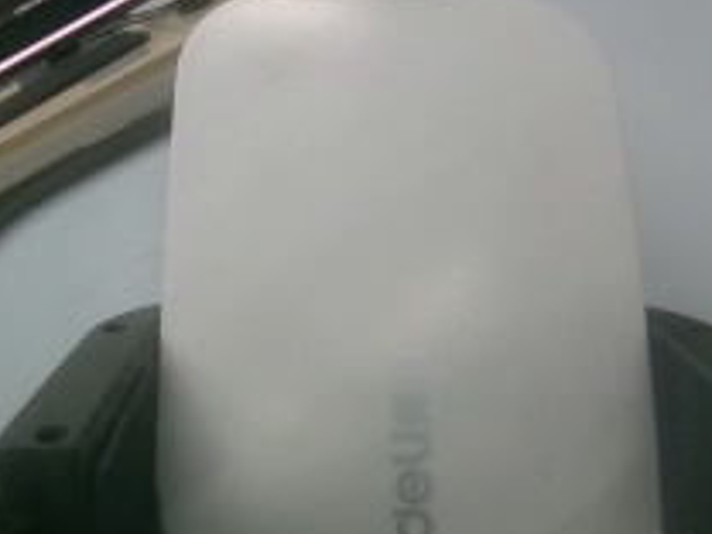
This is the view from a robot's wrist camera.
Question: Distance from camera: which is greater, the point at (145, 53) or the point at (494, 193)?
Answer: The point at (145, 53) is further.

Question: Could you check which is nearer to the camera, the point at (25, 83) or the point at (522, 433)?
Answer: That's the point at (522, 433).

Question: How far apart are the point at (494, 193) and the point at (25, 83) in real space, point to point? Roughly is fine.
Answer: I get 1614 millimeters.

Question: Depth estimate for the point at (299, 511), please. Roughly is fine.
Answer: Its depth is about 85 millimeters.

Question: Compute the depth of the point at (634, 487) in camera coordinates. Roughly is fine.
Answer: Around 90 millimeters.

